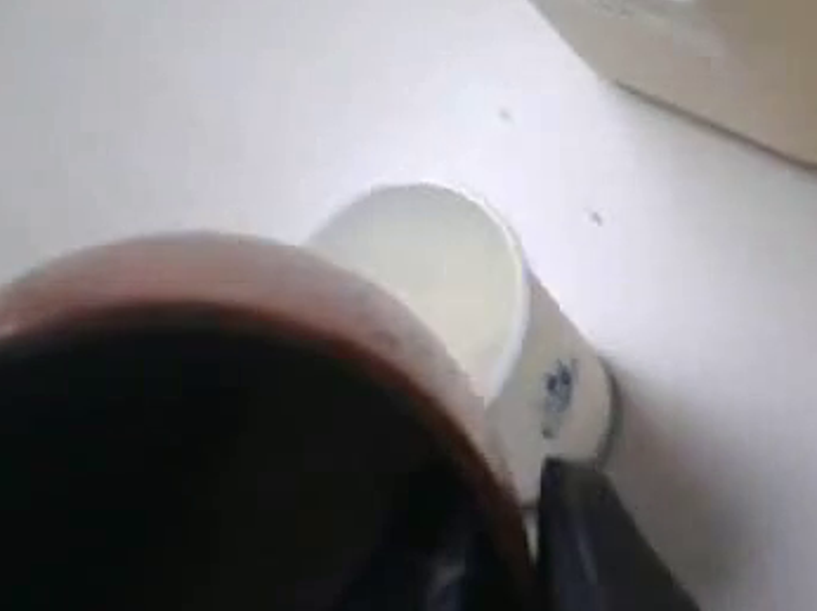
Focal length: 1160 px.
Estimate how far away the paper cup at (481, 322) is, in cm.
32.2
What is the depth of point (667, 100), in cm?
36.9
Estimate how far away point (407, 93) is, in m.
0.431
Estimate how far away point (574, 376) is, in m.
0.304
